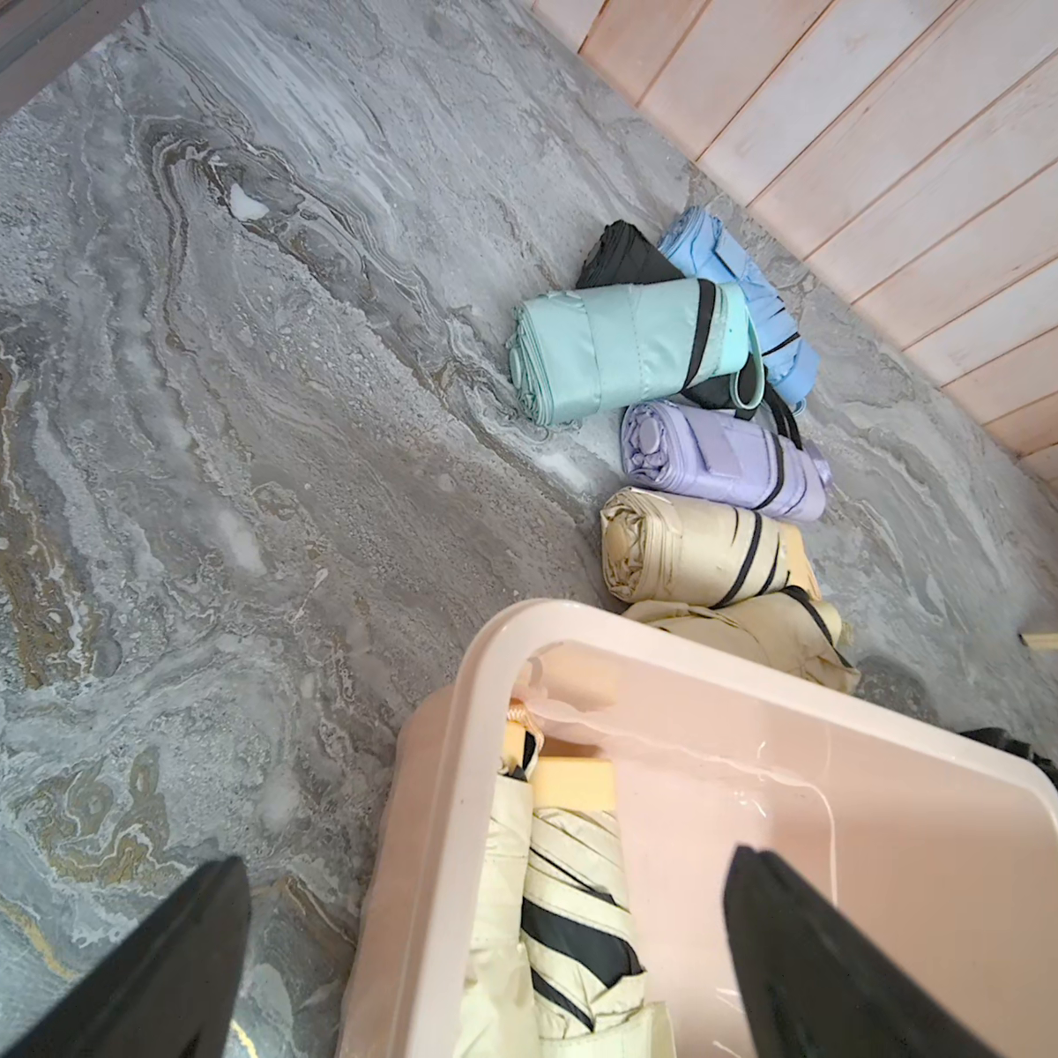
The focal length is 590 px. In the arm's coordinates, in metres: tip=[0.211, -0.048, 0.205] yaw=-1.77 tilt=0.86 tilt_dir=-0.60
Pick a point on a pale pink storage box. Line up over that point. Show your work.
Pale pink storage box: at (923, 824)
Going straight down, the gripper lands at: (306, 789)
Offset right in the image ≈ 0.276 m
Offset up in the image ≈ -0.018 m
Image right, in the arm's axes = (cos(yaw), sin(yaw)) = (cos(-1.77), sin(-1.77)) = (-0.198, -0.980)
Image up, in the arm's axes = (-sin(yaw), cos(yaw)) = (0.980, -0.198)
Move = offset right × image right + offset up × image up = 0.276 × (-0.198, -0.980) + (-0.018) × (0.980, -0.198) = (-0.072, -0.267) m
Target = tip + move = (0.211, -0.048) + (-0.072, -0.267) = (0.139, -0.315) m
Length of the move = √((-0.072)² + (-0.267)²) = 0.277 m
Already lined up (within 0.02 m)? 0.277 ≥ 0.02, so no
